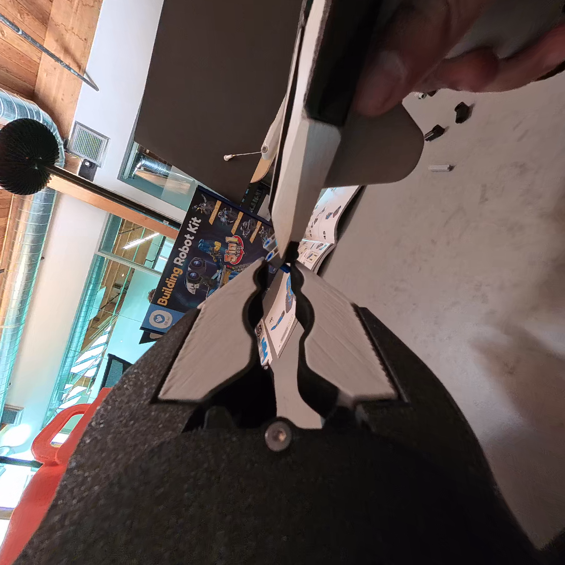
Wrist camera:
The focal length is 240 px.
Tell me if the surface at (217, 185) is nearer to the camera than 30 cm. no
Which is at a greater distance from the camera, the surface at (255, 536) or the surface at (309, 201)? the surface at (309, 201)
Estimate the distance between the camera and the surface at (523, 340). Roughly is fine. 11 cm
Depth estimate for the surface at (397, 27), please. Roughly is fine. 7 cm
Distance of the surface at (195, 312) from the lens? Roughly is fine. 9 cm
